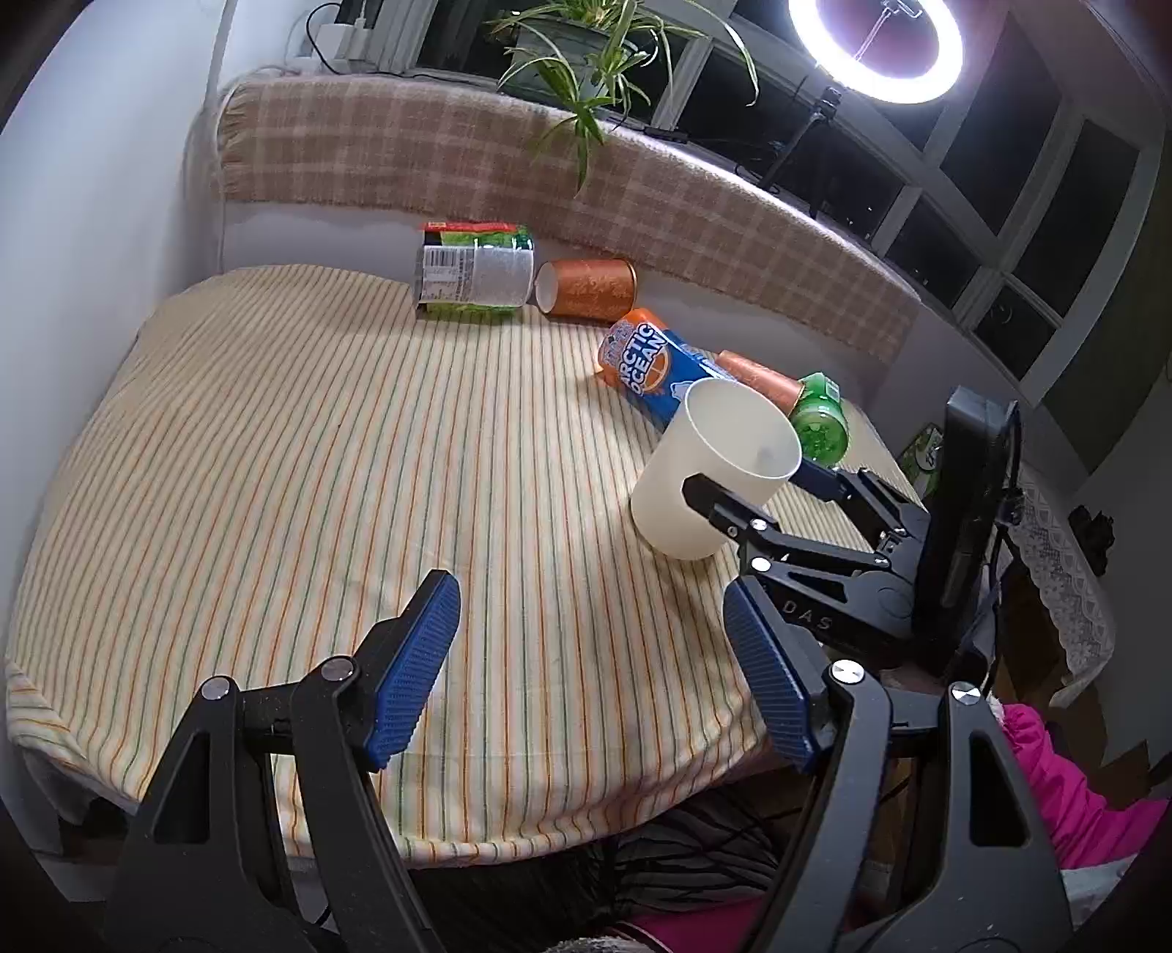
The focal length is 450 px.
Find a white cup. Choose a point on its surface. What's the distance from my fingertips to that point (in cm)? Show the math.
Where the fingertips would meet: pixel (586, 583), depth ≈ 13.1 cm
White cup: pixel (726, 435), depth ≈ 27.1 cm
Forward = object depth - fingertip depth = 27.1 - 13.1 = 14.0 cm
Right of the fingertips ≈ 8.6 cm
Down from the fingertips ≈ -5.4 cm
Straight-line distance = √(forward² + right² + down²) = √(14.0² + 8.6² + (-5.4)²) = 17.3 cm
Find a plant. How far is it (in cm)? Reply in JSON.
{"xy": [600, 87], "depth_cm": 30.0}
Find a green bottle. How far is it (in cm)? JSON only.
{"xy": [820, 421], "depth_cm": 37.5}
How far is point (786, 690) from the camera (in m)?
0.07
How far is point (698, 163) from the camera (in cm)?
37.6
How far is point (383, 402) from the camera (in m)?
0.28
